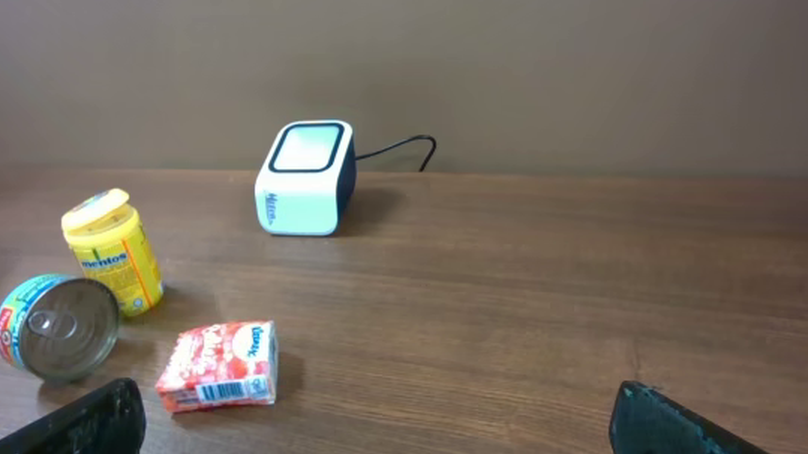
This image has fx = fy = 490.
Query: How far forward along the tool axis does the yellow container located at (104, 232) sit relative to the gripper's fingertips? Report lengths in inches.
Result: 10.6
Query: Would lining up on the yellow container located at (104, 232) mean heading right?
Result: No
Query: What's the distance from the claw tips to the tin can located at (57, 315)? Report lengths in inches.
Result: 13.0
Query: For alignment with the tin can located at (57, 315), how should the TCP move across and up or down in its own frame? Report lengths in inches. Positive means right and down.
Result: [-8.9, 5.0]
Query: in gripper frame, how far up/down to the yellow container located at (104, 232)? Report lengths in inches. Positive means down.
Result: 3.7
